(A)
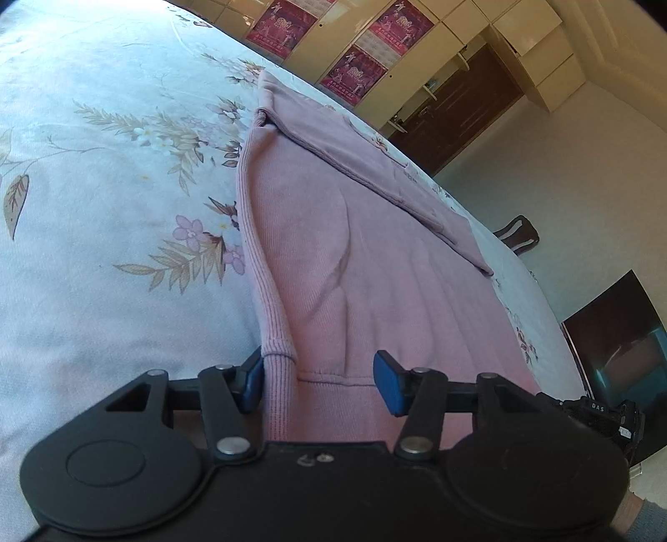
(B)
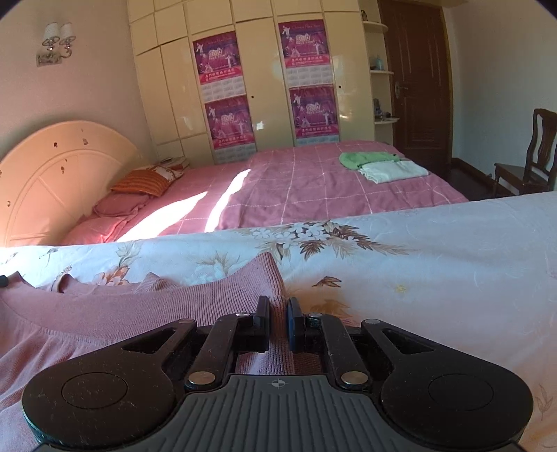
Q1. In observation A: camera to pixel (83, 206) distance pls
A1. around 4.8 in

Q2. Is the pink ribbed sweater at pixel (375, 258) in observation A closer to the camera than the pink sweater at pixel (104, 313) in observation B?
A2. no

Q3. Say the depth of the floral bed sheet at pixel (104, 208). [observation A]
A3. around 5.2 in

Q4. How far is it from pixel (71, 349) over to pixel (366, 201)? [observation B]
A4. around 36.2 in

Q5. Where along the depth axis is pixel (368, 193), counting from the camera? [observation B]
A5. around 37.3 in

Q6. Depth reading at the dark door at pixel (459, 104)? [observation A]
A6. around 113.9 in

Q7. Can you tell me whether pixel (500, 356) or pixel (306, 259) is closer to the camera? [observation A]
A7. pixel (306, 259)

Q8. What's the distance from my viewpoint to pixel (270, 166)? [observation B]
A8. around 56.7 in

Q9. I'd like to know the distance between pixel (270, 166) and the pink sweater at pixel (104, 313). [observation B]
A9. around 53.1 in

